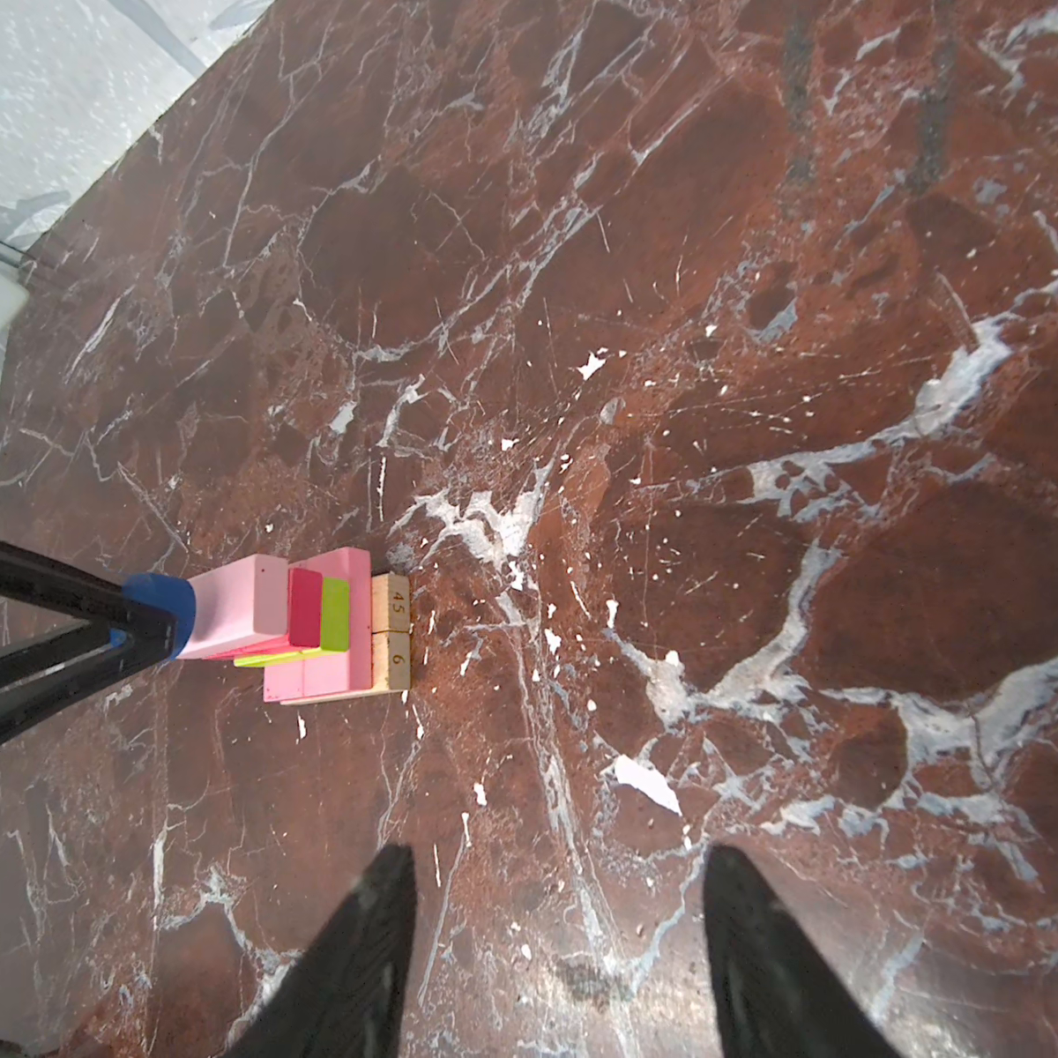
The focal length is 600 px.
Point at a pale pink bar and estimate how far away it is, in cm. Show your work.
Pixel: (247, 589)
Edges: (223, 566), (243, 647)
Apparent span = sqrt((243 - 223)**2 + (647 - 566)**2) = 83 px
Actual span ~ 3.3 cm
Distance from the camera = focal length * actual span / apparent span = 600 * 3.3 / 83 = 23.9 cm
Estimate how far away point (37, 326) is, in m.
0.623
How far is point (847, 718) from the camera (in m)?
0.186
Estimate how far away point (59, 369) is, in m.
0.572
